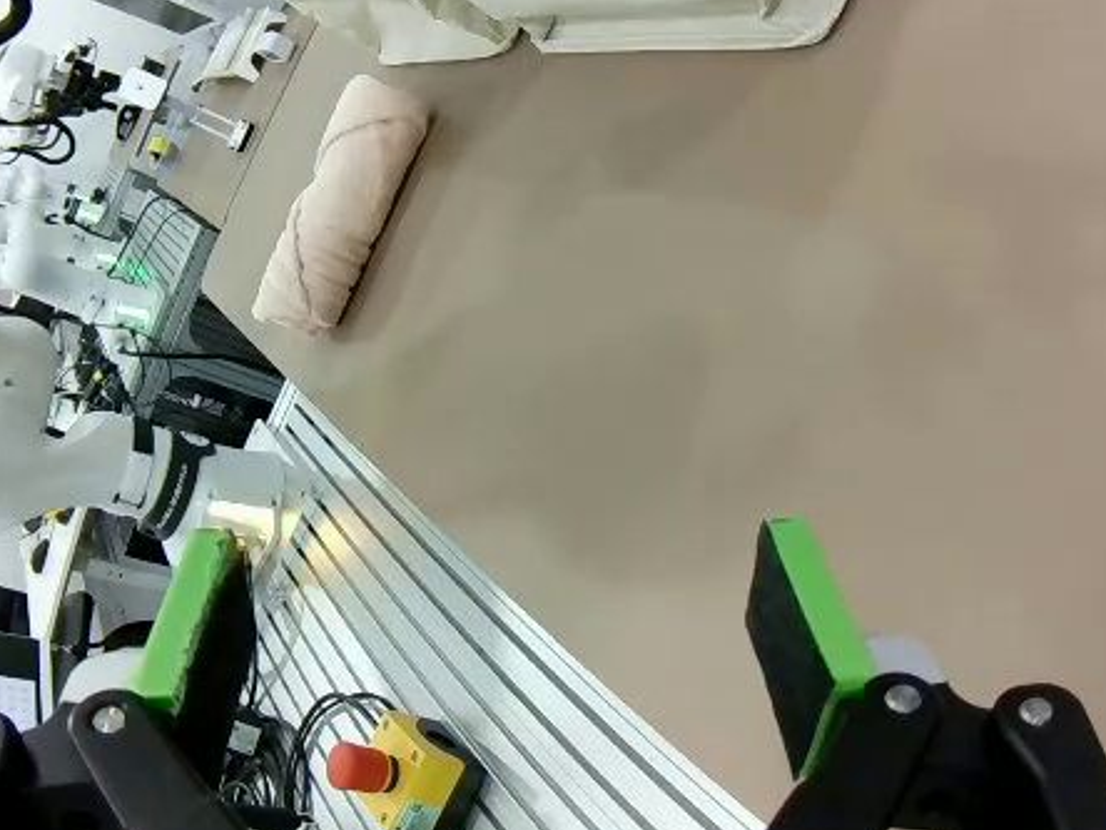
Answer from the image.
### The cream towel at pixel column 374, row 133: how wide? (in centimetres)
7.3

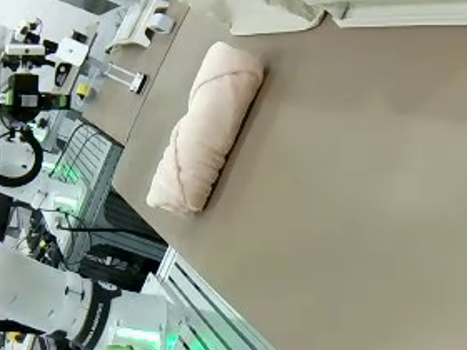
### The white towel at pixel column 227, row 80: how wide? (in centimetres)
7.1

